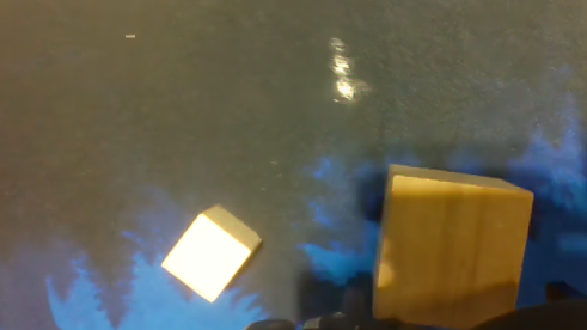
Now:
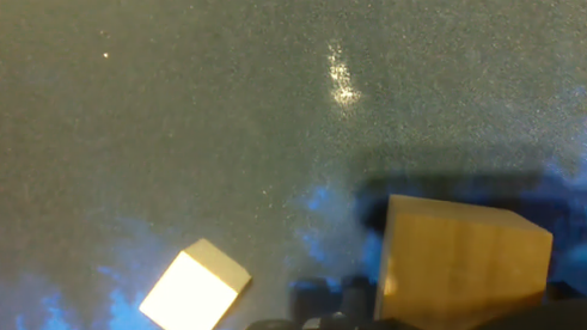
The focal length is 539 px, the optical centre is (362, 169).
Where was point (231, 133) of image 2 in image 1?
[244, 108]
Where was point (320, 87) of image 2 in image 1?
[327, 67]
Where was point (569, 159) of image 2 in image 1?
[555, 133]
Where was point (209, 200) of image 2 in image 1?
[224, 169]
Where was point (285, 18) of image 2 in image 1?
[294, 3]
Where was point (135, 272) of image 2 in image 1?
[156, 235]
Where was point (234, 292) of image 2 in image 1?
[248, 250]
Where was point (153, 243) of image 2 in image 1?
[173, 208]
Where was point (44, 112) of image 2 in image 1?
[74, 88]
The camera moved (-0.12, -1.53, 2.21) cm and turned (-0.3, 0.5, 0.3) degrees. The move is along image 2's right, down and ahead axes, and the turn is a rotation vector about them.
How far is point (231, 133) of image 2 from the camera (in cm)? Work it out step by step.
Match in image 1: (244, 108)
Lens distortion: small
Without the rotation = (244, 108) rotated by (0.3, -0.5, -0.3) degrees = (239, 106)
Disparity in y = 106 - 133 = -27 px
Pixels from centre = 106 - 169 = -63 px
Depth = (focal length × move down - pixels from centre × move ahead) / disparity = (539 × (-1.53) - (-63) × 2.21) / (-27) = (-824.67 - (-139.23)) / (-27) = -685.44 / (-27) = 25.4 cm
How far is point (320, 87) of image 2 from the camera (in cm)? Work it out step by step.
Match in image 1: (327, 67)
Lens distortion: small
Without the rotation = (327, 67) rotated by (0.3, -0.5, -0.3) degrees = (322, 64)
Disparity in y = 64 - 87 = -23 px
Pixels from centre = 64 - 169 = -105 px
Depth = (focal length × move down - pixels from centre × move ahead) / disparity = (539 × (-1.53) - (-105) × 2.21) / (-23) = (-824.67 - (-232.05)) / (-23) = -592.62 / (-23) = 25.8 cm
